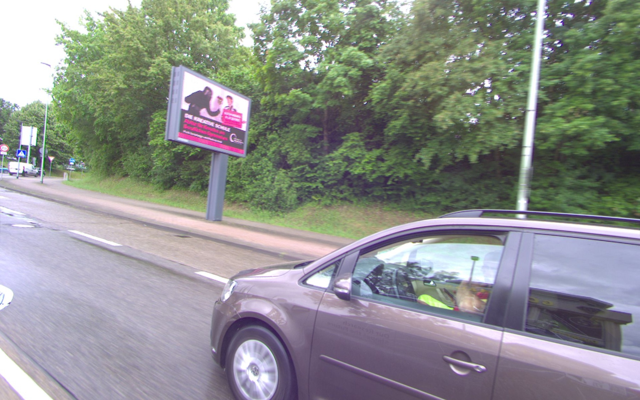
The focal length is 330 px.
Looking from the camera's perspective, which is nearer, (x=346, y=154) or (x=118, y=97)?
(x=346, y=154)

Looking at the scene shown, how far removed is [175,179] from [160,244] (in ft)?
55.9

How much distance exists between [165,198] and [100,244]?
58.8ft

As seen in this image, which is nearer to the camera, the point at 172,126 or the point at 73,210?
the point at 172,126

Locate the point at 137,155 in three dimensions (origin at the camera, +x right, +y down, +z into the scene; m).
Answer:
(-16.06, -4.52, 28.70)

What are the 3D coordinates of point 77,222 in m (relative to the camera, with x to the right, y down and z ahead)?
(-7.94, 0.42, 10.70)

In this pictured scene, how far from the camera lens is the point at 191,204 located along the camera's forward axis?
22.1m

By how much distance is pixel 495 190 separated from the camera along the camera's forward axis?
1428cm

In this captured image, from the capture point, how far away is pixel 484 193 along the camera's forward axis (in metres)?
14.5

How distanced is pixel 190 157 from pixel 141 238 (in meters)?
16.8

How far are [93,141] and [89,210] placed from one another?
22.2 m

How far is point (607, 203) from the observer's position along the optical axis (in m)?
11.4

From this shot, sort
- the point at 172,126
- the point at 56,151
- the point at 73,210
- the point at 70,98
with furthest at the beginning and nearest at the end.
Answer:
the point at 56,151 → the point at 70,98 → the point at 73,210 → the point at 172,126

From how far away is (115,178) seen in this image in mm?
32078

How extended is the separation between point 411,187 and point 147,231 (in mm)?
11376

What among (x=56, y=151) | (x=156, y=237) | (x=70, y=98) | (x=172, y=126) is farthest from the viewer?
(x=56, y=151)

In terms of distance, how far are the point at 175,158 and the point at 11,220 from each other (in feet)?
50.2

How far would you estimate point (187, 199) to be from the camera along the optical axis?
2321cm

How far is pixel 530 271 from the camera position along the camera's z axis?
2.51m

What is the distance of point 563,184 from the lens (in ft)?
40.8

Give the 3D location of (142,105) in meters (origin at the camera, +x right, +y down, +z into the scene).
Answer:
(-11.99, -6.66, 22.10)

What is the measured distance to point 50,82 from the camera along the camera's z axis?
29739 mm

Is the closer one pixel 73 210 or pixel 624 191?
pixel 624 191
